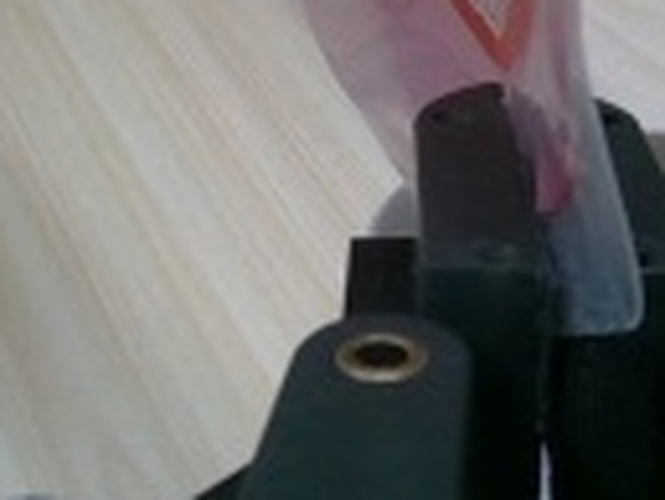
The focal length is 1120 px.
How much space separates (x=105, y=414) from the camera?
0.994 feet

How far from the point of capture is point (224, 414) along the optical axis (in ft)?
0.97

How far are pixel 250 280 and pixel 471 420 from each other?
249mm

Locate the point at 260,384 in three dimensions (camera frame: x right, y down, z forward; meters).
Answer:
(-0.018, 0.034, 0.299)

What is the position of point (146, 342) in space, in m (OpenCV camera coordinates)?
(-0.049, 0.024, 0.312)

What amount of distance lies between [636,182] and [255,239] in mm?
235

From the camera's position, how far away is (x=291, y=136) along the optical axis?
0.34 metres

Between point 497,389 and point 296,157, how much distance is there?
0.845 ft

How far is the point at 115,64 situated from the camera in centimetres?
36.9

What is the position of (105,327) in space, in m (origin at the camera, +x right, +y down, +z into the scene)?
(-0.061, 0.020, 0.316)

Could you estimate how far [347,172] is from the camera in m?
0.33

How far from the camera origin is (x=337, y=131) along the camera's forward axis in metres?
0.34

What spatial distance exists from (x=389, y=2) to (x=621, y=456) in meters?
0.07

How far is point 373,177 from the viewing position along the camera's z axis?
0.33 metres

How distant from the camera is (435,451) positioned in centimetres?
6.5

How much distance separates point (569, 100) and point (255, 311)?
22.6 cm

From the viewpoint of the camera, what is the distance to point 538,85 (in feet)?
0.32

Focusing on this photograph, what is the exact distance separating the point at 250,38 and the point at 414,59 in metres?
0.24
